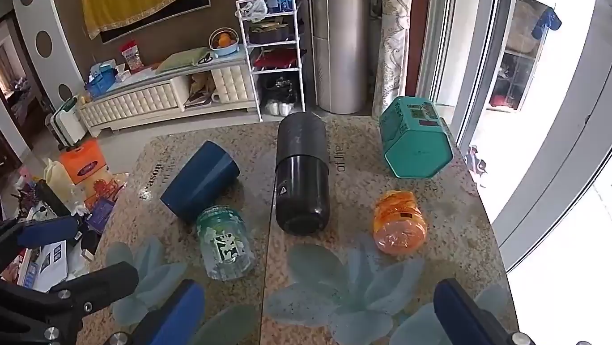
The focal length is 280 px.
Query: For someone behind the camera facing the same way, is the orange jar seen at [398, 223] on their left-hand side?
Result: No.
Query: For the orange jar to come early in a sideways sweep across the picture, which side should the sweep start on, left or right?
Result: Right.
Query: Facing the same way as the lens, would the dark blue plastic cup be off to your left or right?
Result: Left.
